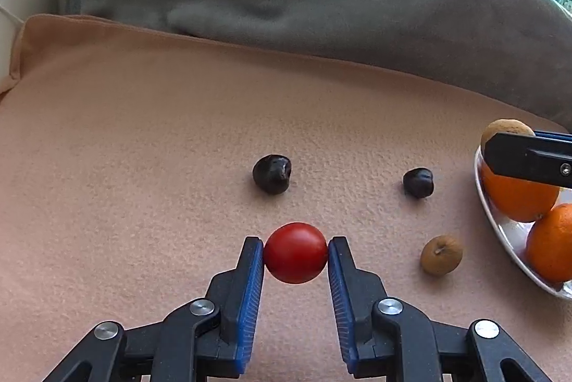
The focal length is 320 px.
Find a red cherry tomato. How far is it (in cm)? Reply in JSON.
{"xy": [295, 249], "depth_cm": 11.2}
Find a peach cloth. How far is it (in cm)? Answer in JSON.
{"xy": [115, 192], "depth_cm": 16.9}
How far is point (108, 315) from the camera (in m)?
0.120
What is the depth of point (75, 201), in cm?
15.5
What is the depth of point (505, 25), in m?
0.291
